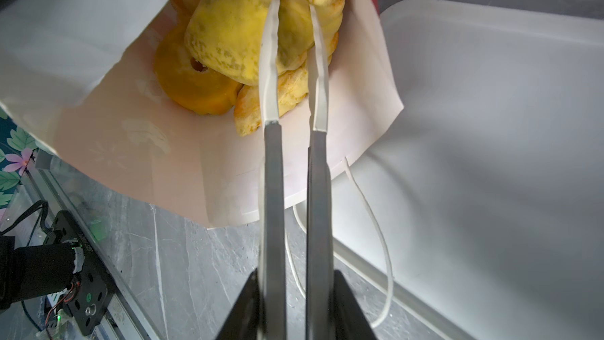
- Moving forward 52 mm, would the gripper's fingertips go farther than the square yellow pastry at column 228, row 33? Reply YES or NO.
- NO
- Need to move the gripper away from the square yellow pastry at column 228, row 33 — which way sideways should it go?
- right
